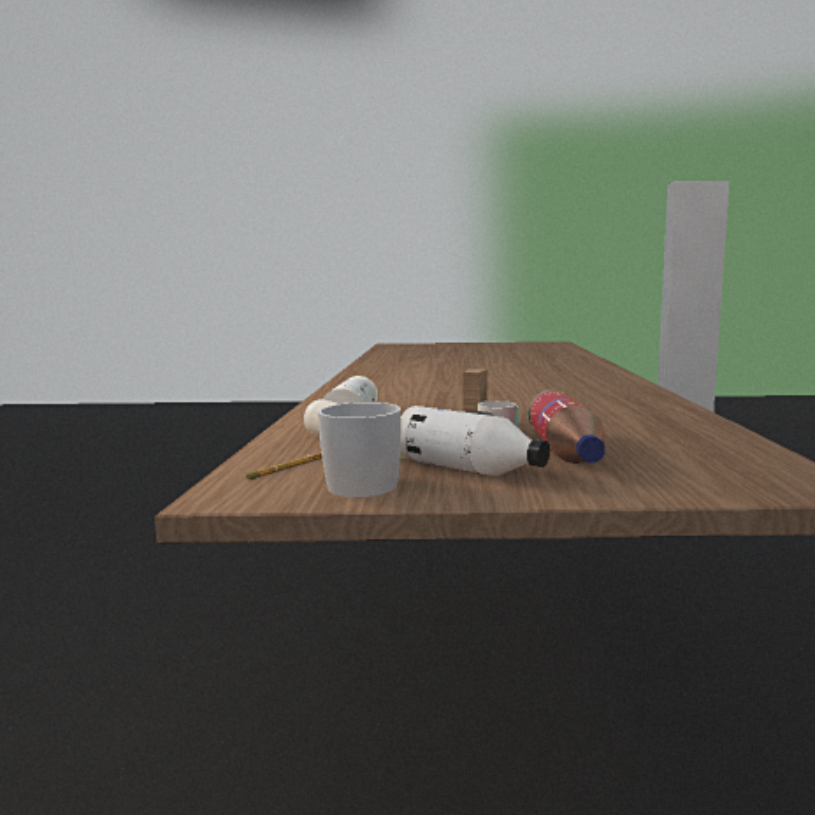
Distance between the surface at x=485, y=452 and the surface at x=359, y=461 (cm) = 14.1
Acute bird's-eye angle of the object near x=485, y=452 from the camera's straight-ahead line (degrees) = 50
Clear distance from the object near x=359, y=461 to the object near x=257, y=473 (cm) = 8.1
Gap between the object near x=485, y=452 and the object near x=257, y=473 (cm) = 9.9
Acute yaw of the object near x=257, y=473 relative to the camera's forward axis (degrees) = 41
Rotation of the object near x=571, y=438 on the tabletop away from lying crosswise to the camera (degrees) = 90
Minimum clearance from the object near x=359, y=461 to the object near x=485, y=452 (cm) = 4.0
